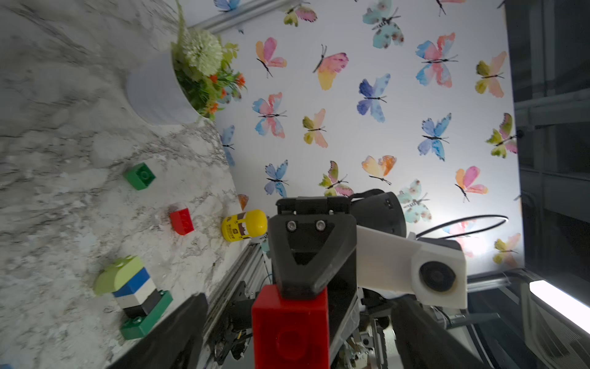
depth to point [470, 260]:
77.5 centimeters
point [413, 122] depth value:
69.0 centimeters
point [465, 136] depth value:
68.0 centimeters
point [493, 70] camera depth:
62.9 centimeters
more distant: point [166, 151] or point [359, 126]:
point [359, 126]
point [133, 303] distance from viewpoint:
29.4 centimeters
